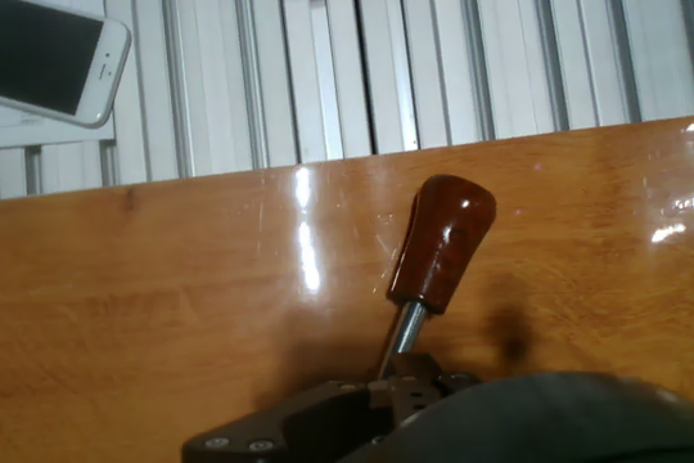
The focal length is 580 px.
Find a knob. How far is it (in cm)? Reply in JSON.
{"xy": [444, 242], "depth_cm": 30.3}
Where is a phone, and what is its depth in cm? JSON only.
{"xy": [10, 54], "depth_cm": 34.9}
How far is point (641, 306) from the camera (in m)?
0.34
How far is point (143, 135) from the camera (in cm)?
35.2
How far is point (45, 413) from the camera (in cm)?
33.1
